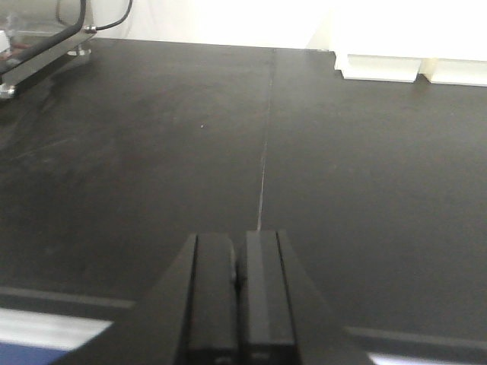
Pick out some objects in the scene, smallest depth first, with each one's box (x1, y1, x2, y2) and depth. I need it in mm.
- white plastic box: [420, 59, 487, 87], 684 mm
- white plastic box: [335, 52, 422, 82], 699 mm

